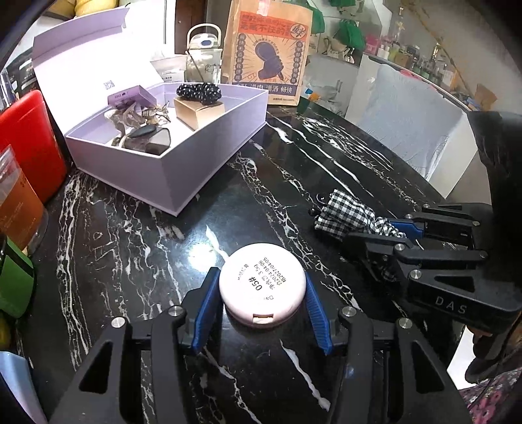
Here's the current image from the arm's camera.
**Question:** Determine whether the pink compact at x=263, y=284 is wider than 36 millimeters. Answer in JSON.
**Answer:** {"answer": true}

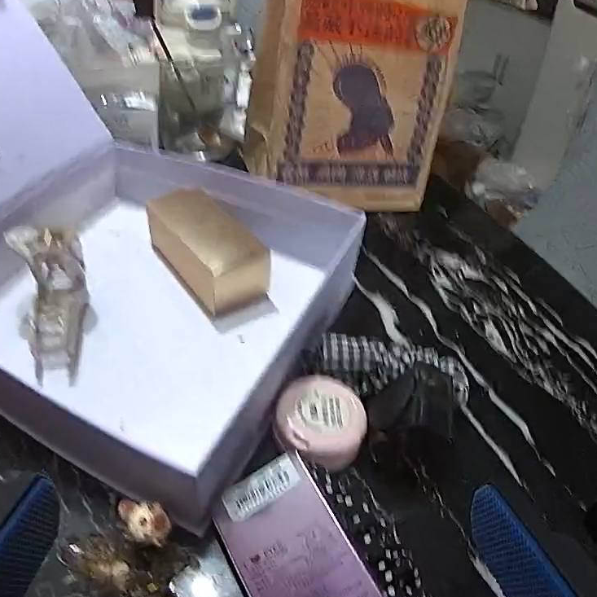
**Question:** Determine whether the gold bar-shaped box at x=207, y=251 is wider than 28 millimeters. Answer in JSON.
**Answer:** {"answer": true}

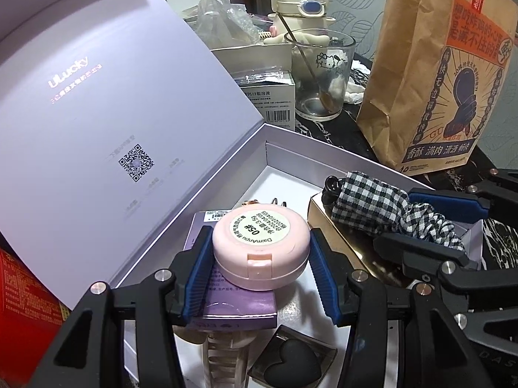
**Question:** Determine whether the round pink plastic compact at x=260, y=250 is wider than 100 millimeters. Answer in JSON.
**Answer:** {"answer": false}

